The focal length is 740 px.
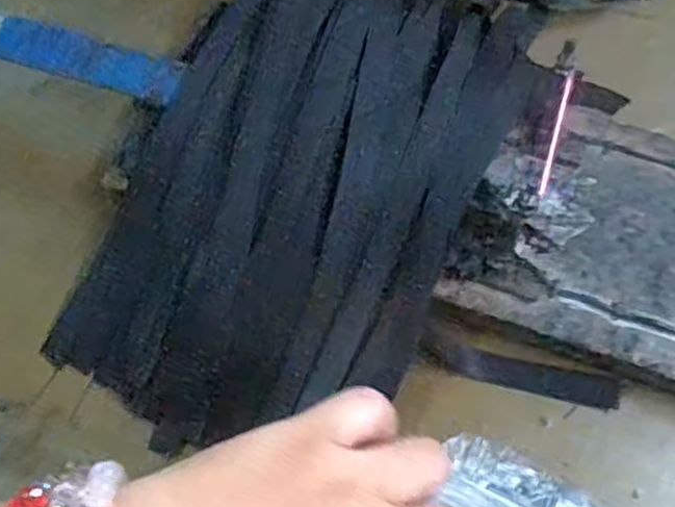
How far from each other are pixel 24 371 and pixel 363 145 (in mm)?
225

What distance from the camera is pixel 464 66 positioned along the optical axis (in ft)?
1.281

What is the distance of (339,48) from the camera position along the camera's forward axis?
0.384 metres

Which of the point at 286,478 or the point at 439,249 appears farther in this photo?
the point at 439,249

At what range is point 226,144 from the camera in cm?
39.6

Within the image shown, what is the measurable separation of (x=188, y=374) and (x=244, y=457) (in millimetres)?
167

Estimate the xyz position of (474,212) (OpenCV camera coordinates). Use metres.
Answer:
(0.069, -0.020, 0.378)

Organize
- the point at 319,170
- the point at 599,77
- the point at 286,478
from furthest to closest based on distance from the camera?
the point at 599,77
the point at 319,170
the point at 286,478

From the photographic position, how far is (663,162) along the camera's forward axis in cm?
43.3

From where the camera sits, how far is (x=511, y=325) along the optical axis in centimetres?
38.4

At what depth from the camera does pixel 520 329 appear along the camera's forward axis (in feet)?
1.260

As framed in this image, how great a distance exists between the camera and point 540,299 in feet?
1.270

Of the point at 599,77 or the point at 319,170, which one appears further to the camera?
the point at 599,77

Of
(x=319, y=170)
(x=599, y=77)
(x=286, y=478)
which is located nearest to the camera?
(x=286, y=478)

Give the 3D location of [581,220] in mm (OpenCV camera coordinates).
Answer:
(117, -16, 362)

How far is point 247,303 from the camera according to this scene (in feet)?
1.253

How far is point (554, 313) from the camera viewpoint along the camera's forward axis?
15.19 inches

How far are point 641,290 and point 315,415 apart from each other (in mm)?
231

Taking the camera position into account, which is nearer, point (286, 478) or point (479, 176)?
point (286, 478)

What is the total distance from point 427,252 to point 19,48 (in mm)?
271

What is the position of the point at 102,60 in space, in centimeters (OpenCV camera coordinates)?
(-13.6, -11.1, 42.7)

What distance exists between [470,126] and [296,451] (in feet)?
0.696

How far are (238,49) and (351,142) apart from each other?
89mm
